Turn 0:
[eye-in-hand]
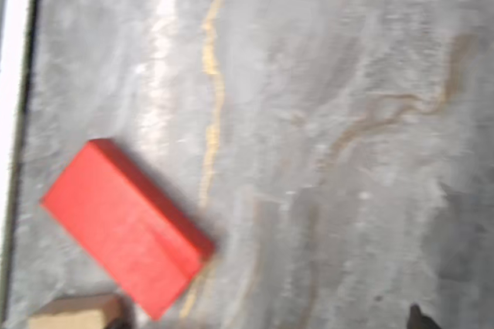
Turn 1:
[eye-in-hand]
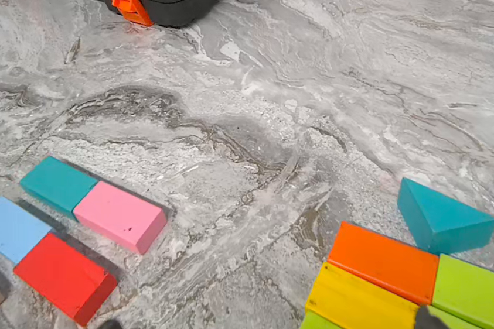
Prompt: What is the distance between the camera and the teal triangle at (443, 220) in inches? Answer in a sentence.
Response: I'd estimate 9.3 in.

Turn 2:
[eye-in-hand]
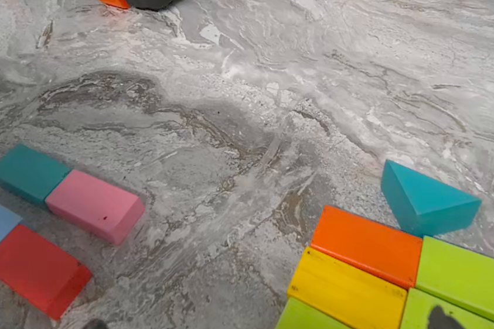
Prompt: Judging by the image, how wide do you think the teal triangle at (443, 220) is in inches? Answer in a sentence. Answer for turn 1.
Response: My estimate is 1.3 in.

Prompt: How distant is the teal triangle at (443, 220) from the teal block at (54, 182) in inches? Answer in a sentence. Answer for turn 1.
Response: It's about 10.9 in.

